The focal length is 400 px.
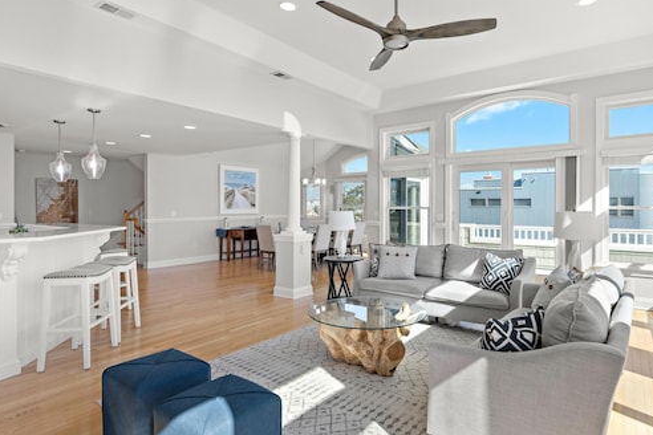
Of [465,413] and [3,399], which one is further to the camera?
[3,399]

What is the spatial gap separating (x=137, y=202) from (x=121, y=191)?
526 mm

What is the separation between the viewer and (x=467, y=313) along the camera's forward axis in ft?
13.4

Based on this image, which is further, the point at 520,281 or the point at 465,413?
the point at 520,281

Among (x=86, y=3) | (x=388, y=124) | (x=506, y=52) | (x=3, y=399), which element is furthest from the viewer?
(x=388, y=124)

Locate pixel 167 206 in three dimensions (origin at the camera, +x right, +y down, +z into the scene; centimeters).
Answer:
(-345, -25, 915)

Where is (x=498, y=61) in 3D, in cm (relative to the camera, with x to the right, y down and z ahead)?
(242, -219, 547)

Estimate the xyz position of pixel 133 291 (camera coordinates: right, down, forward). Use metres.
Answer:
(-2.08, 0.80, 4.56)

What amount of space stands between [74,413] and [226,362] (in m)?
1.09

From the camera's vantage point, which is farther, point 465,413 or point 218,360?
point 218,360

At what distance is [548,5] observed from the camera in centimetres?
389

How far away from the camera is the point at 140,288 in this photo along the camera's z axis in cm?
661

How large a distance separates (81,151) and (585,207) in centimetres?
942

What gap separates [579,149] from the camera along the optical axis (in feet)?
17.8

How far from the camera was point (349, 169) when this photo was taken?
1024cm

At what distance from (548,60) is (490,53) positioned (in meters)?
0.87

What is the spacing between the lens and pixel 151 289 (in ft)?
21.4

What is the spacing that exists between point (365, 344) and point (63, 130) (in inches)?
228

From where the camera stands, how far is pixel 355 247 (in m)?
9.11

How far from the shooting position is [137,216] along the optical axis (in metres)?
9.95

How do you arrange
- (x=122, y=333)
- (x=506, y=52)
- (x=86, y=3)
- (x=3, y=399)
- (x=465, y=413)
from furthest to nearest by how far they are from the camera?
(x=506, y=52) > (x=122, y=333) > (x=86, y=3) > (x=3, y=399) > (x=465, y=413)

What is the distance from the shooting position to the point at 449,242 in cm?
672

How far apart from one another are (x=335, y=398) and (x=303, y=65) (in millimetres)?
4160
